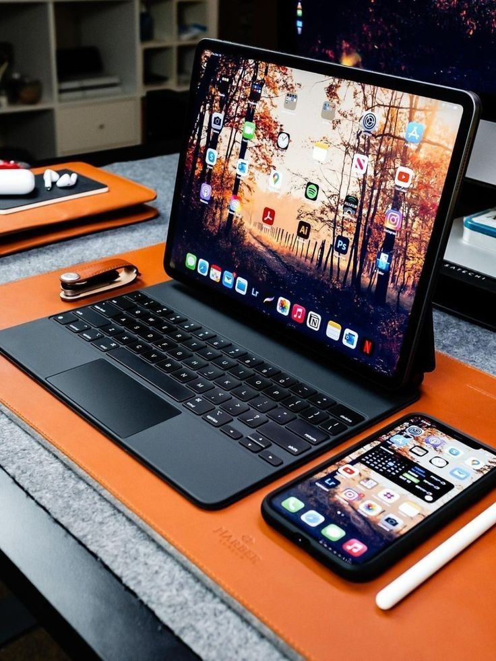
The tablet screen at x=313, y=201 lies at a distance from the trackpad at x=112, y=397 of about 20.7 cm.
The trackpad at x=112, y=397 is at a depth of 78.8 cm.
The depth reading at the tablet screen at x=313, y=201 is 82.9 cm.
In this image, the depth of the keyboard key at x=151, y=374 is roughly 81.5 cm.
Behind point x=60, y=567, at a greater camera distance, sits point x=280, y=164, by 18.0 cm.
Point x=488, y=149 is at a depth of 93.1 cm.
